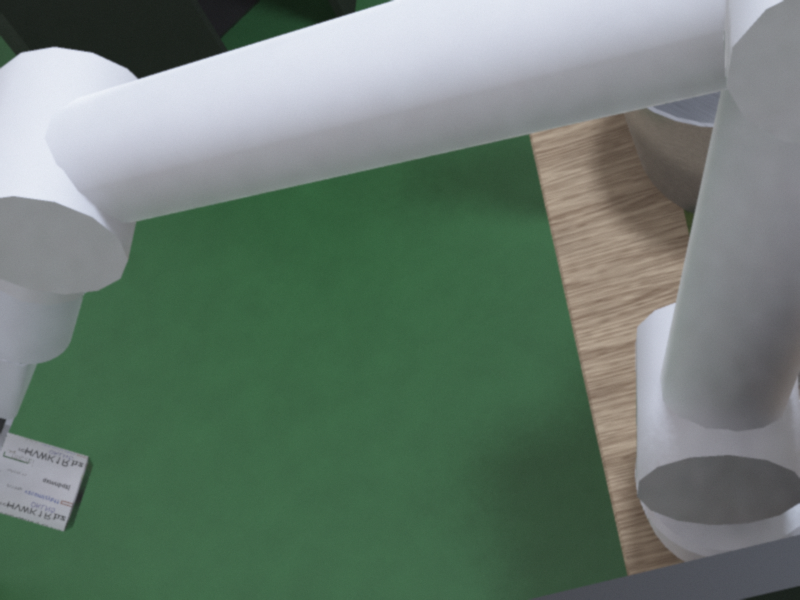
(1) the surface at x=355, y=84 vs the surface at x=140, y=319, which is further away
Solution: The surface at x=140, y=319
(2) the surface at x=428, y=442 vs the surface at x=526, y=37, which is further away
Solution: The surface at x=428, y=442
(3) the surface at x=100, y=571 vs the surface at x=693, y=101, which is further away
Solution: The surface at x=100, y=571
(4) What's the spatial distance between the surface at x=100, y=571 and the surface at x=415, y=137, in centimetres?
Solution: Approx. 153.5cm
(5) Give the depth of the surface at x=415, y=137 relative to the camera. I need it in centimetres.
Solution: Approx. 62.4cm
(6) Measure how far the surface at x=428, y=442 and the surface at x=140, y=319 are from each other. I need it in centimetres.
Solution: Approx. 55.6cm
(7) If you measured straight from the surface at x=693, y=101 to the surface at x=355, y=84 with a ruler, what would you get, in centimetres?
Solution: Approx. 51.8cm
